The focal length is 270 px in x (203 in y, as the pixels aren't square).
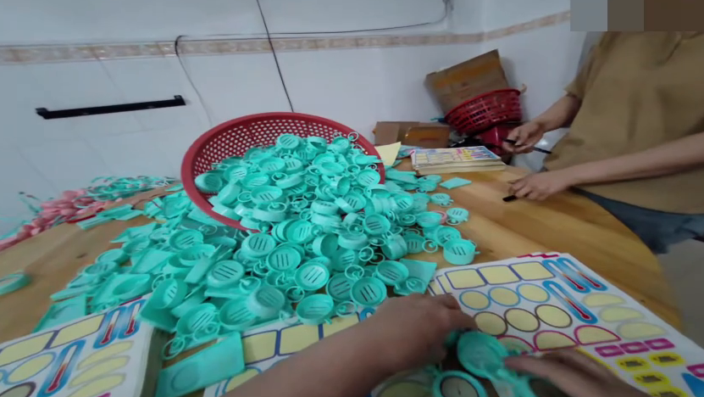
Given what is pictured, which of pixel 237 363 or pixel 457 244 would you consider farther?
pixel 457 244

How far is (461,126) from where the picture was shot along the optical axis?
1733mm

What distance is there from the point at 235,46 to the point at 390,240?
1.504 metres

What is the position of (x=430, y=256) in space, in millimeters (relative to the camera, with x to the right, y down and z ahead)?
(132, 127, 436)

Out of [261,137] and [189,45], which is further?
[189,45]

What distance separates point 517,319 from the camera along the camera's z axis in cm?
30.7

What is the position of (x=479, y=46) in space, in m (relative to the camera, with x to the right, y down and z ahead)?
(0.940, -1.478, 1.842)

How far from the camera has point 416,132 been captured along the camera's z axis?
4.885 feet

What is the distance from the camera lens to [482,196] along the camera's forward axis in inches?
25.15

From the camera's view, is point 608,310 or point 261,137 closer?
point 608,310

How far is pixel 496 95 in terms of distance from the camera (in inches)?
62.54

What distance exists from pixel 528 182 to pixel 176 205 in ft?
2.816

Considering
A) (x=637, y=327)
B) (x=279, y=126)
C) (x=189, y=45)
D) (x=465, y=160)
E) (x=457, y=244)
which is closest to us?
(x=637, y=327)

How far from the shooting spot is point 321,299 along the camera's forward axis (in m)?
0.369

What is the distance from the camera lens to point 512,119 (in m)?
1.610

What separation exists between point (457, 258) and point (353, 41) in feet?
5.569

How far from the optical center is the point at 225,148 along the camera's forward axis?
610 mm

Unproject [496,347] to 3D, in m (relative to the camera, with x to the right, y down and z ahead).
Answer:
(0.149, 0.202, 0.267)

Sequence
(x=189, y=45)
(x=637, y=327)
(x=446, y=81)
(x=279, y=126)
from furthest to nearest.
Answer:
(x=446, y=81), (x=189, y=45), (x=279, y=126), (x=637, y=327)

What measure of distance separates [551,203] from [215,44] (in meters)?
1.626

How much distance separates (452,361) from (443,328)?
2.87 inches

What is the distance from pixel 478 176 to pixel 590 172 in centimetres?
31.3

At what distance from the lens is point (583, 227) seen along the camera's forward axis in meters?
0.468
